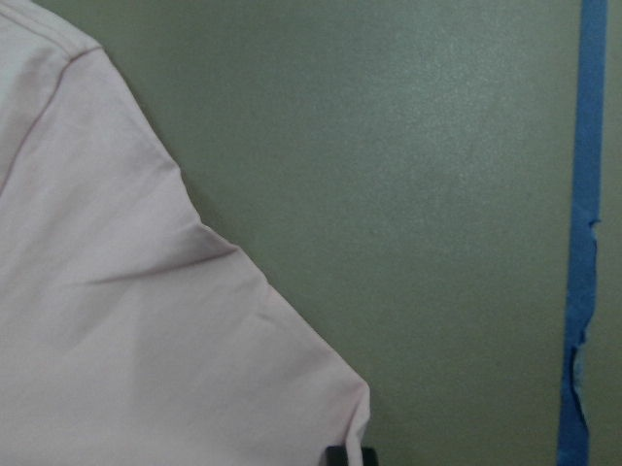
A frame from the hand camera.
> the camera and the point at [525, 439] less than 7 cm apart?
no
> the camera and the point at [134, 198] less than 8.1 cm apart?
no
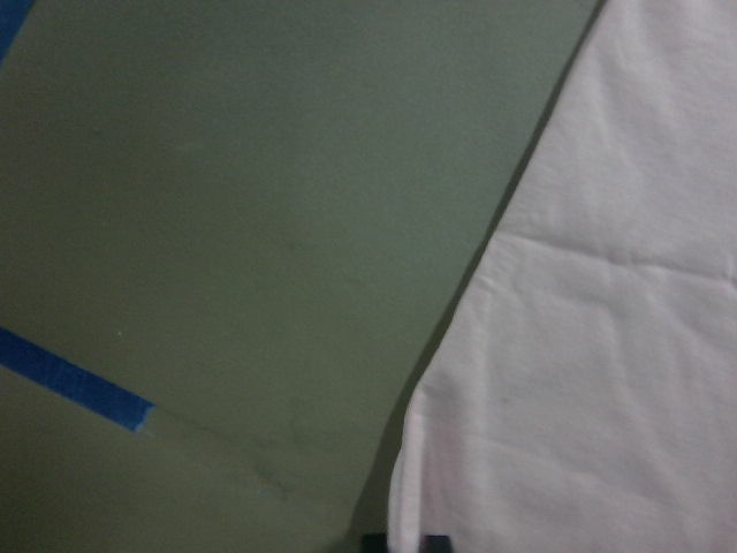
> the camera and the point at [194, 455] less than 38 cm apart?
yes
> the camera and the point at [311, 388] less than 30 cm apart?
yes
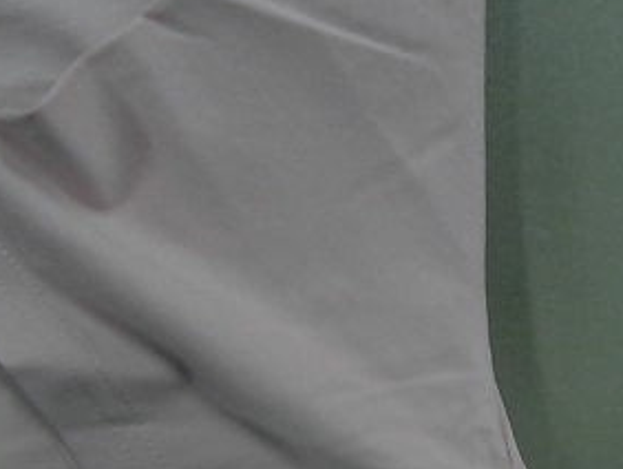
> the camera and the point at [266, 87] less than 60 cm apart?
yes
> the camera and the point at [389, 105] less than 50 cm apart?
yes
